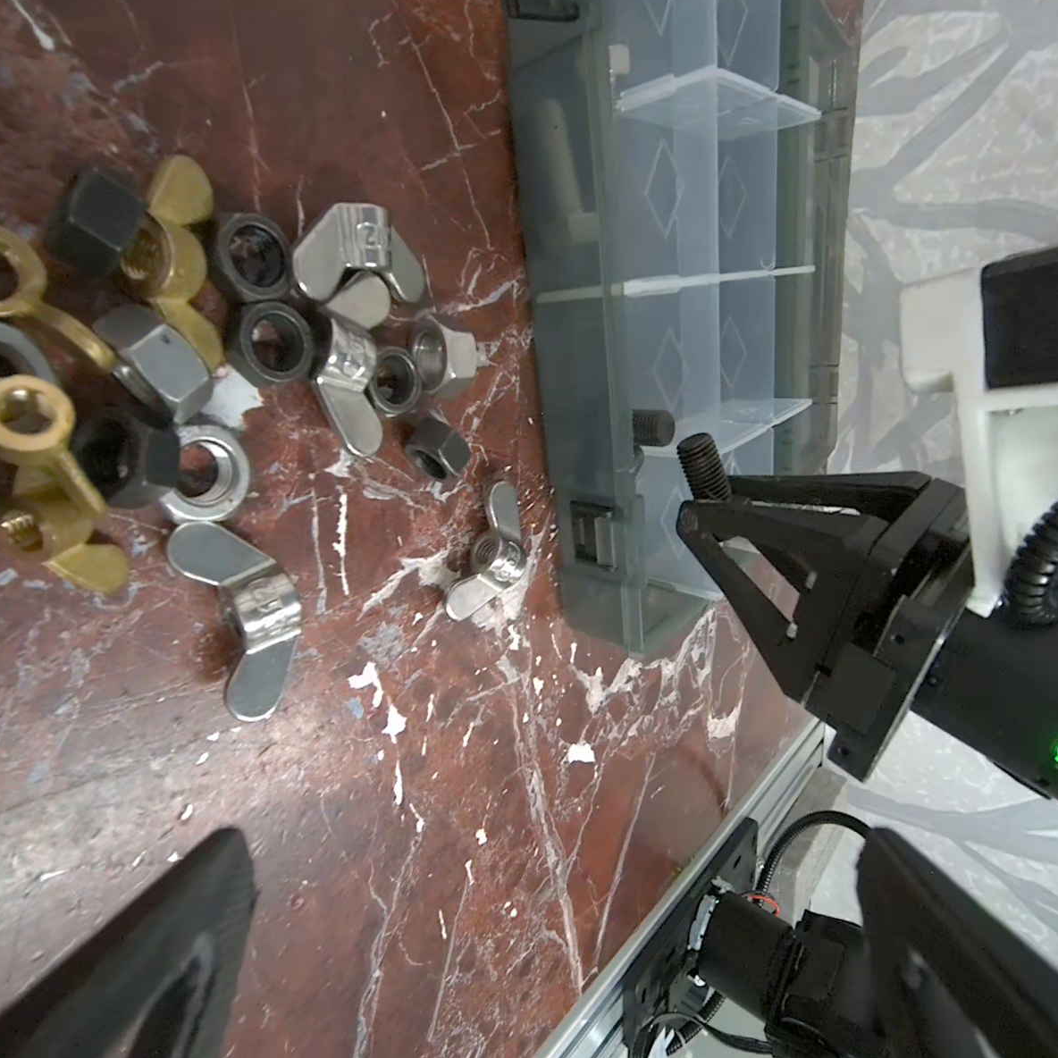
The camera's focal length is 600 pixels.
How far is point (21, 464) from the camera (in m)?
0.123
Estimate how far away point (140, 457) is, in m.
0.136
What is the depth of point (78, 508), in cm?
13.3
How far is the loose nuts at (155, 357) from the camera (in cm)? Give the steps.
Physical span: about 1.6 cm
Edge pixels: (124, 385), (180, 336)
Span in the image = sqrt((180 - 124)^2 + (385 - 336)^2) = 74 px
Distance from the camera = focal length * physical span / span in the image = 600 * 1.6 / 74 = 13.0 cm
